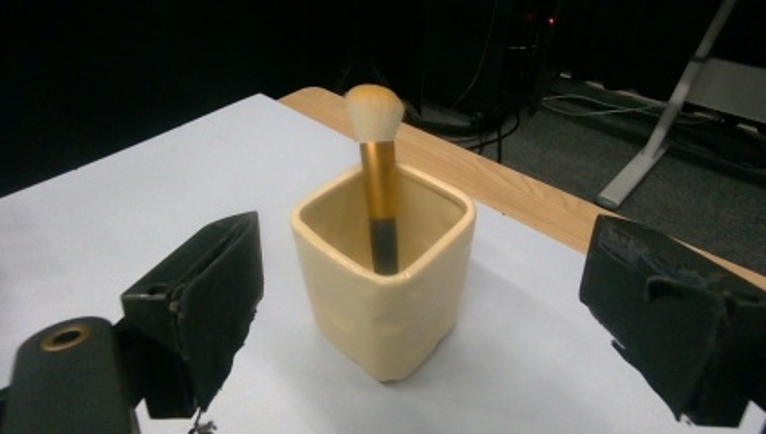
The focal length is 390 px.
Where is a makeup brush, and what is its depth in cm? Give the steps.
Pixel: (373, 103)
Opposite edges: (371, 85), (397, 237)
Size in the image = sqrt((397 - 371)^2 + (237 - 85)^2) = 154 px
Real size: about 8.9 cm
Depth = focal length * real size / size in the image = 390 * 8.9 / 154 = 22.5 cm
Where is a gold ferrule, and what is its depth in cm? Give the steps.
Pixel: (378, 158)
Opposite edges: (376, 144), (383, 217)
Size in the image = sqrt((383 - 376)^2 + (217 - 144)^2) = 73 px
Real size: about 4.3 cm
Depth = focal length * real size / size in the image = 390 * 4.3 / 73 = 23.0 cm
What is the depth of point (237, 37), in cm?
114.5
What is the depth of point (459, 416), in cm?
23.9
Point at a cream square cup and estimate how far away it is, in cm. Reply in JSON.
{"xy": [383, 315], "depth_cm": 19.3}
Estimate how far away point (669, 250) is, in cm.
7.2
